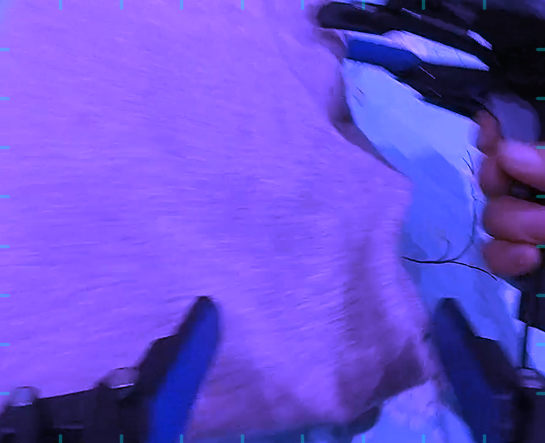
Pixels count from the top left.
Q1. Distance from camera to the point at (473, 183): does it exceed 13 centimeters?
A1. Yep.

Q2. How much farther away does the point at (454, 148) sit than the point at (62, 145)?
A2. 14 centimeters.

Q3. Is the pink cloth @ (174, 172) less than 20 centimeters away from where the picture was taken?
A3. Yep.

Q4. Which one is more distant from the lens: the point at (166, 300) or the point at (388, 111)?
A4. The point at (388, 111).

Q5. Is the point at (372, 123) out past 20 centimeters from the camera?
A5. Yep.

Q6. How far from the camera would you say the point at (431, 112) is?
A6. 32 centimeters.

